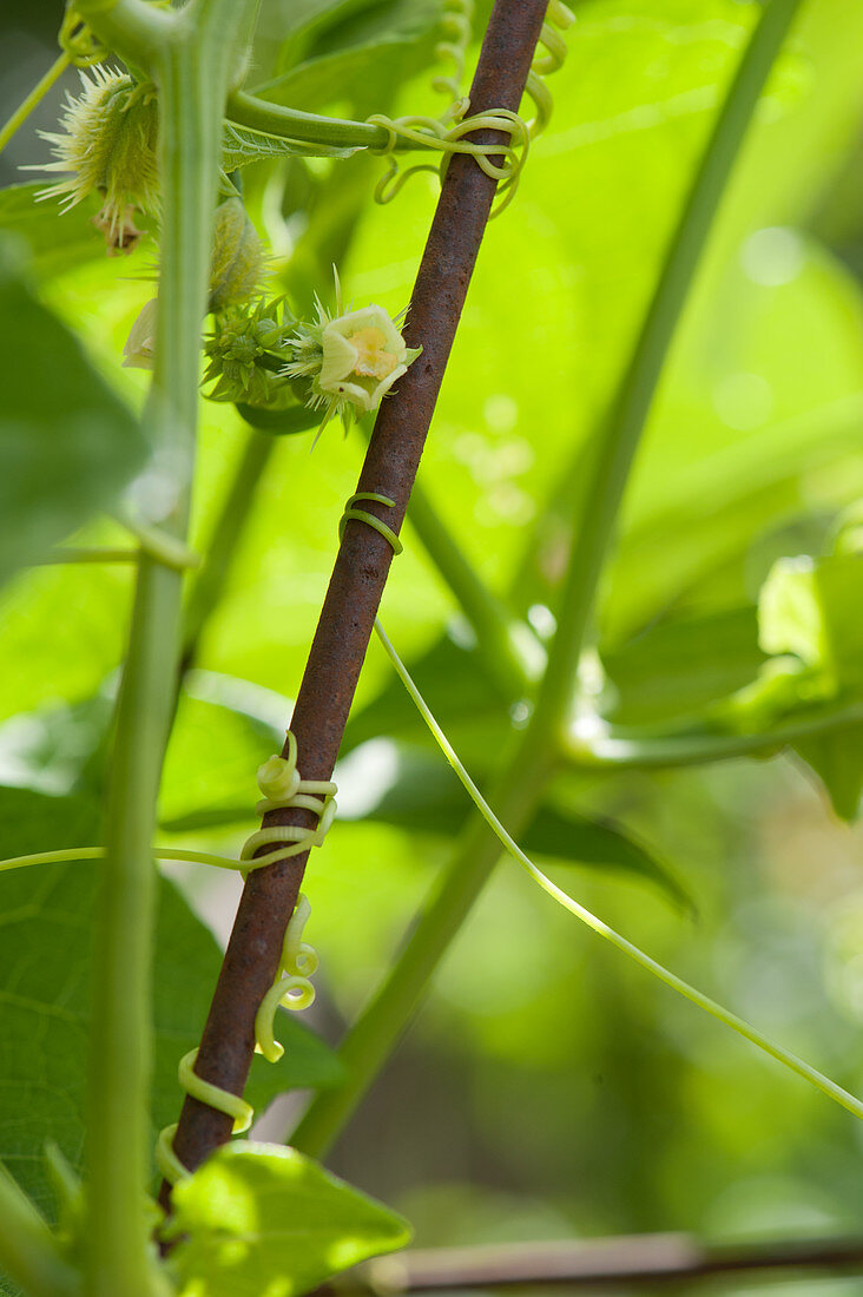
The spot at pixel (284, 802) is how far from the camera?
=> Approximately 218 millimetres
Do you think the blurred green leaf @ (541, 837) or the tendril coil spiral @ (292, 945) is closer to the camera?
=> The tendril coil spiral
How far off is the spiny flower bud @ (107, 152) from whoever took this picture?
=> Approximately 227 millimetres
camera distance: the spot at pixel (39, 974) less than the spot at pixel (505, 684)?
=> Yes
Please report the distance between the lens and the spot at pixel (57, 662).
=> Approximately 370 millimetres
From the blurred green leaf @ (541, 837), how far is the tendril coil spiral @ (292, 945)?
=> Approximately 115 millimetres
